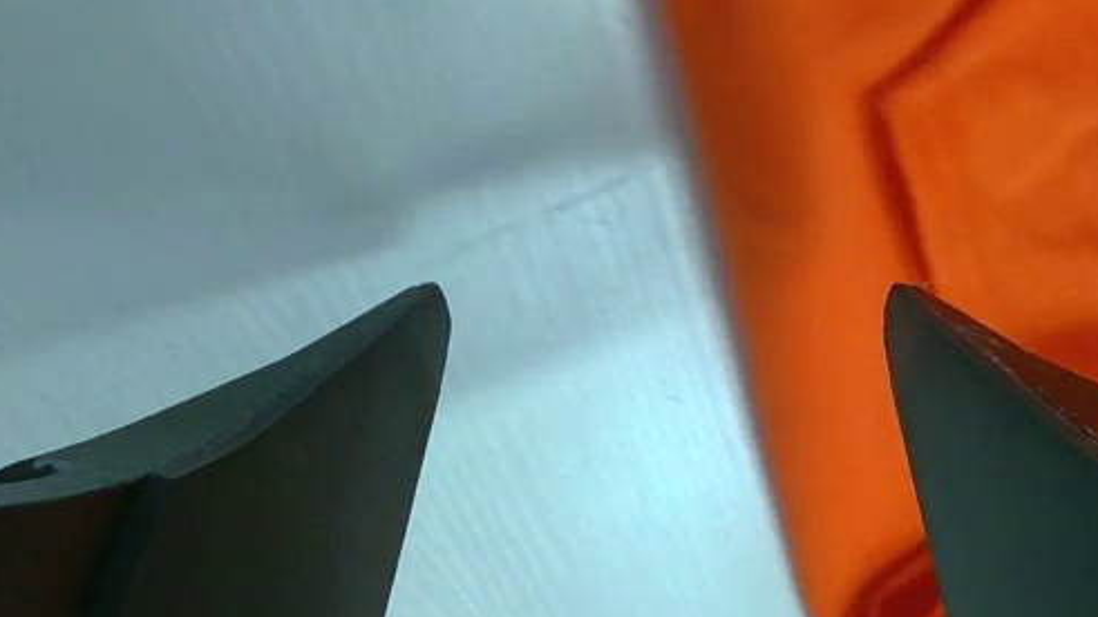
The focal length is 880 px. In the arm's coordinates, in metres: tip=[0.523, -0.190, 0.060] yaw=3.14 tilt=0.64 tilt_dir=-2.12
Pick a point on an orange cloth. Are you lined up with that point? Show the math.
Orange cloth: pixel (1036, 59)
Where the gripper would land if it went straight down: (595, 269)
Gap right in the image ≈ 0.084 m
Gap up in the image ≈ 0.039 m
Image right, in the arm's axes = (cos(yaw), sin(yaw)) = (cos(3.14), sin(3.14)) = (-1.000, 0.002)
Image up, in the arm's axes = (-sin(yaw), cos(yaw)) = (-0.002, -1.000)
Move = gap right * image right + gap up * image up = 0.084 * (-1.000, 0.002) + 0.039 * (-0.002, -1.000) = (-0.084, -0.039) m
Target = tip + move = (0.523, -0.190) + (-0.084, -0.039) = (0.439, -0.229) m
Distance to move = sqrt((-0.084)^2 + (-0.039)^2) = 0.093 m
Lined up (within 0.02 m)? 0.093 >= 0.02, so no
